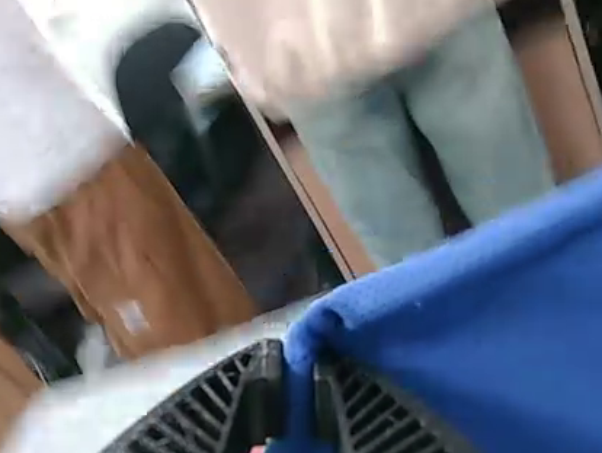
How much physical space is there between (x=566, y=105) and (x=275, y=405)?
3.424 feet

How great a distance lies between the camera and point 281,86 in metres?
0.90

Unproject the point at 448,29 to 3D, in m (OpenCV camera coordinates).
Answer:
(0.185, -0.246, 0.836)

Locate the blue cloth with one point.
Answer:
[595, 340]

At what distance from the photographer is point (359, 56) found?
2.772ft

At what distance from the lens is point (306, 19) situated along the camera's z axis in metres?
0.85

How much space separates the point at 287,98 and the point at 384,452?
832mm

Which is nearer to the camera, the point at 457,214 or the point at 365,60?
the point at 365,60

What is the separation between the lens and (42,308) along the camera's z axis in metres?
2.08

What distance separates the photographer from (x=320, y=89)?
0.88 m

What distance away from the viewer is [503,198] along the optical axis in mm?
938

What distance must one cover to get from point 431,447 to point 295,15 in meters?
0.82

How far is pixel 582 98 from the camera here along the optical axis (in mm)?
1038

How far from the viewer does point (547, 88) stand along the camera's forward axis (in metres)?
1.04

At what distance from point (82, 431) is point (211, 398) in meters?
0.52

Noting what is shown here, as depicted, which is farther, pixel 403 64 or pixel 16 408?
pixel 16 408

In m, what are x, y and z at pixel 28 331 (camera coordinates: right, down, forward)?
(-0.820, 0.316, 2.014)

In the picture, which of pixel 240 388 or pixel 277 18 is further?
pixel 277 18
